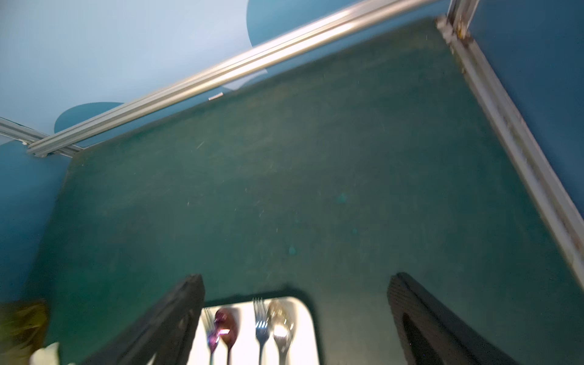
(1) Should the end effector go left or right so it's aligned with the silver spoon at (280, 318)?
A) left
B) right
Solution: A)
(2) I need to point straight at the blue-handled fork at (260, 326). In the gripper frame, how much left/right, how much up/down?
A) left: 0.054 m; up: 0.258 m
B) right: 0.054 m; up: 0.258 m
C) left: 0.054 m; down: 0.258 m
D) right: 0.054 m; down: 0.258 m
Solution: C)
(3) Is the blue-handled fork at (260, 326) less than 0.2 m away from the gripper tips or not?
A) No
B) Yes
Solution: A)
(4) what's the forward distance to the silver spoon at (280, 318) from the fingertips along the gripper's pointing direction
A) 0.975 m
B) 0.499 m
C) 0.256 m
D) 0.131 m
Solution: D)
